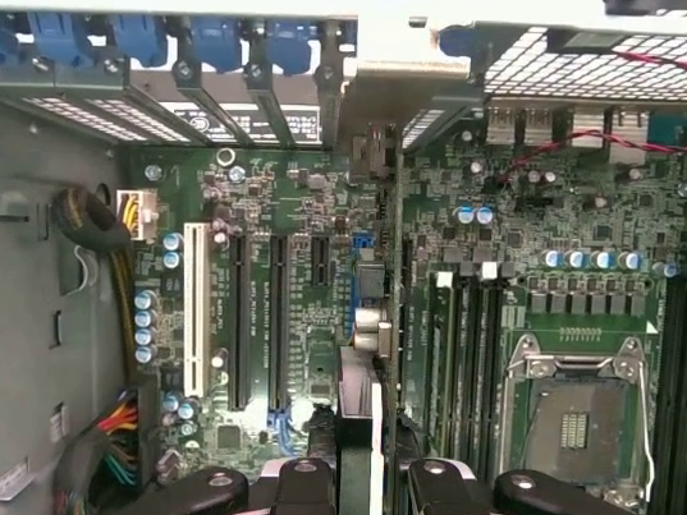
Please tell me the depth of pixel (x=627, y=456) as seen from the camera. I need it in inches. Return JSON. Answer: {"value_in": 10.4}
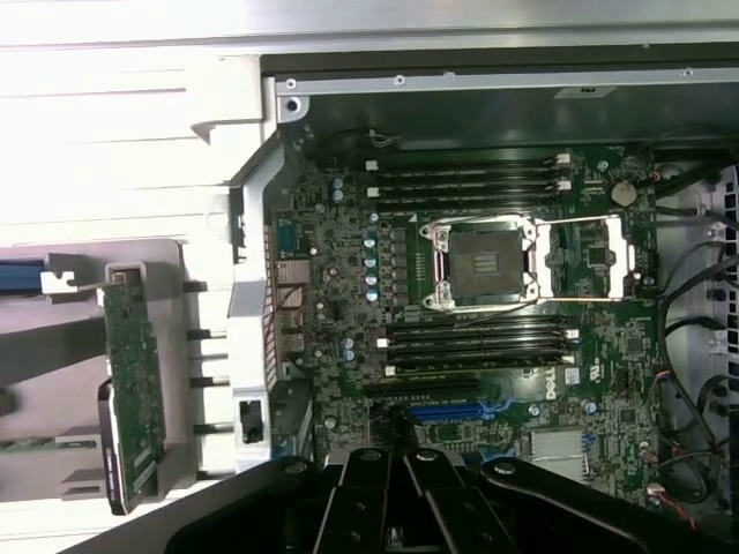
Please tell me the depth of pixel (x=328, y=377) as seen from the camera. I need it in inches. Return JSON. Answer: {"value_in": 14.2}
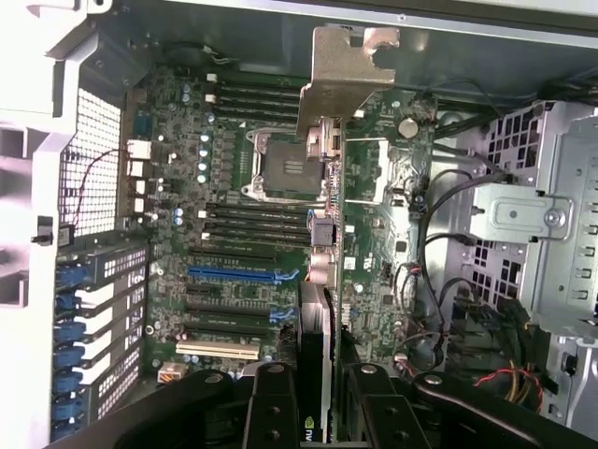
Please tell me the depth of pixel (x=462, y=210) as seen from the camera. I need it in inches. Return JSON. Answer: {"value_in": 15.9}
